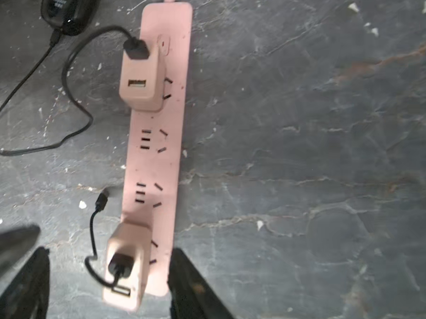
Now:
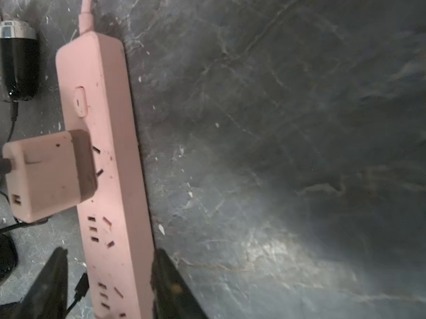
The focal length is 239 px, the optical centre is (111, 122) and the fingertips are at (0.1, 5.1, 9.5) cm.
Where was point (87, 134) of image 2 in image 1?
[165, 67]
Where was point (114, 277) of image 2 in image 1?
[158, 175]
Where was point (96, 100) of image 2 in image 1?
[180, 47]
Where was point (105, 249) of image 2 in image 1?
[155, 154]
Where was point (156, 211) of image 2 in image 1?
[184, 140]
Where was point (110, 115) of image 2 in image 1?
[188, 60]
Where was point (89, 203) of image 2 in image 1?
[148, 119]
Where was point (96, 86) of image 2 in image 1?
[183, 38]
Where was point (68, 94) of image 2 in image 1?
[151, 36]
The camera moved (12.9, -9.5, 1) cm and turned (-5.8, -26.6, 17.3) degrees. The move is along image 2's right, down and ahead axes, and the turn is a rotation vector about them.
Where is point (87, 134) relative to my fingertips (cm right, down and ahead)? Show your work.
Match in image 1: (165, 67)
Lens distortion: small
Corrected for the turn = (165, 67) rotated by (5.8, 26.6, -17.3) degrees = (278, -13)
Disparity in x = 278 - 87 = 191 px
Pixels from centre = 278 - 111 = 167 px
Depth = (focal length · move right - pixels from centre · move ahead) / disparity = (239 · 12.9 - 167 · 1) / 191 = (3083.1 - 167) / 191 = 2916.1 / 191 = 15.3 cm
Right of the camera = (x - centre x) · depth / focal length = (87 - 111) · 15.3 / 239 = -1.5 cm
Down from the camera = (y - centre y) · depth / focal length = (134 - 122) · 15.3 / 239 = 0.8 cm
From the fingertips = (right, down, depth) - fingertips = (-1.5, 0.8, 15.3) - (0.1, 5.1, 9.5) = (-1.6, -4.3, 5.8) cm
Between the fingers? no
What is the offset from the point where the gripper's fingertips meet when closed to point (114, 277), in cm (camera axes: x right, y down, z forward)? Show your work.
Match in image 1: (158, 175)
Lens distortion: small
Corrected for the turn = (158, 175) rotated by (5.8, 26.6, -17.3) degrees = (307, 120)
Disparity in x = 307 - 114 = 193 px
Pixels from centre = 307 - 111 = 196 px
Depth = (focal length · move right - pixels from centre · move ahead) / disparity = (239 · 12.9 - 196 · 1) / 193 = (3083.1 - 196) / 193 = 2887.1 / 193 = 15.0 cm
Right of the camera ≈ 0.2 cm
Down from the camera ≈ 9.2 cm
From the fingertips = (right, down, depth) - fingertips = (0.2, 9.2, 15.0) - (0.1, 5.1, 9.5) = (0.1, 4.1, 5.5) cm
Between the fingers? no
